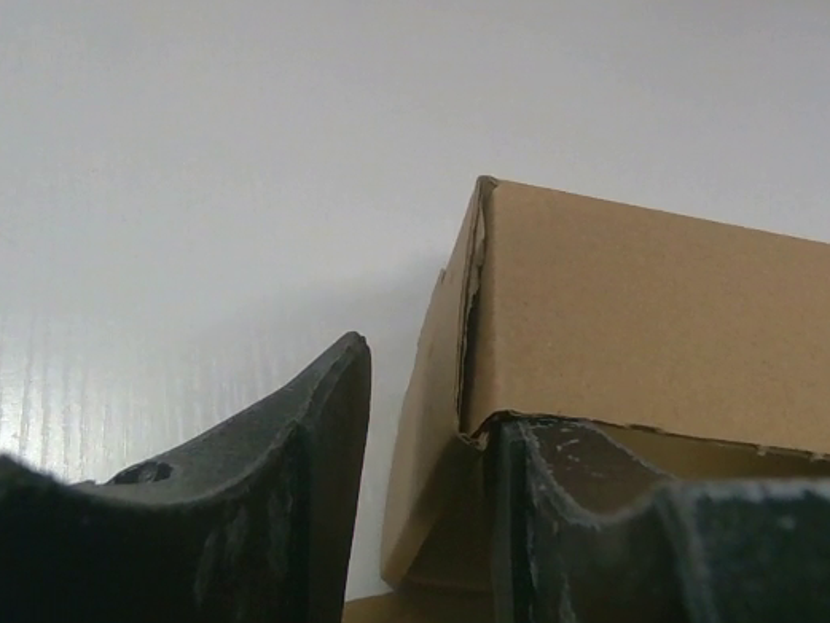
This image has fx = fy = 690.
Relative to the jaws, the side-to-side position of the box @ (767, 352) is 5.8 cm to the right.
